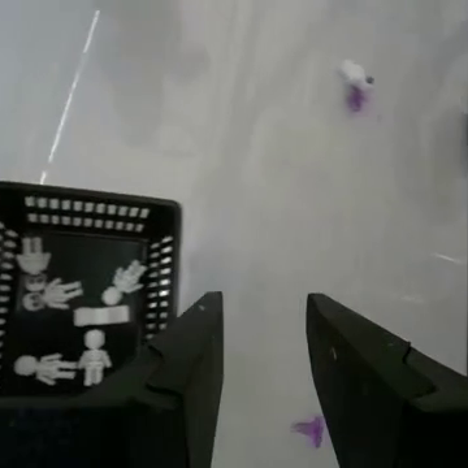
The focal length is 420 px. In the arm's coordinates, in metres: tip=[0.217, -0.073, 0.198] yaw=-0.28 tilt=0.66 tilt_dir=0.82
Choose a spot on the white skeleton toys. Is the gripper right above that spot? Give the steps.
White skeleton toys: at (94, 358)
Going straight down, the gripper lands at: (149, 327)
Error right in the picture ≈ -0.036 m
Error up in the picture ≈ -0.020 m
Picture right, in the arm's axes = (cos(yaw), sin(yaw)) = (cos(-0.28), sin(-0.28)) = (0.961, -0.276)
Picture up, in the arm's axes = (-sin(yaw), cos(yaw)) = (0.276, 0.961)
Move = error right × picture right + error up × picture up = -0.036 × (0.961, -0.276) + (-0.020) × (0.276, 0.961) = (-0.040, -0.009) m
New position = tip + move = (0.217, -0.073) + (-0.040, -0.009) = (0.177, -0.082) m
Length of the move = √((-0.040)² + (-0.009)²) = 0.041 m
Lined up (within 0.02 m)? 0.041 ≥ 0.02, so no
